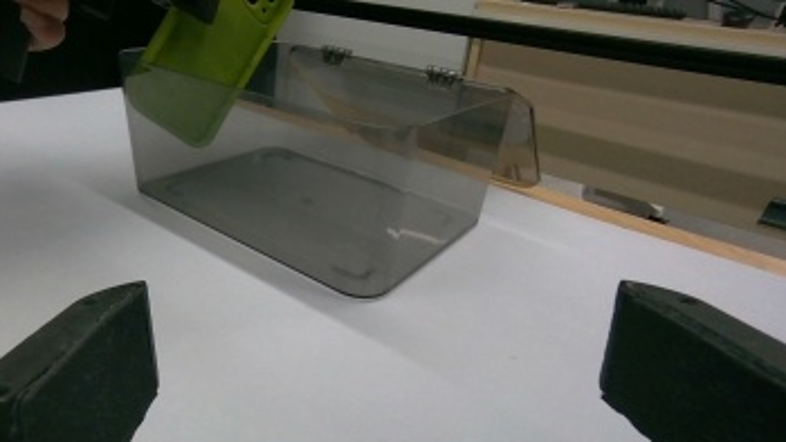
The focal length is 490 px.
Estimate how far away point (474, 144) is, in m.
0.297
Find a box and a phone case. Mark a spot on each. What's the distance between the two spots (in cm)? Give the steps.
Box: pixel (331, 162), depth ≈ 24.5 cm
Phone case: pixel (212, 52), depth ≈ 35.9 cm
Difference across the image ≈ 13.9 cm
Depth difference = 35.9 - 24.5 = 11.4 cm
Straight-line distance = sqrt(difference across the image^2 + depth difference^2) = sqrt(13.9^2 + 11.4^2) = 18.0 cm
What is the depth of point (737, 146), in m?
1.133
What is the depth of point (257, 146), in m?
0.272
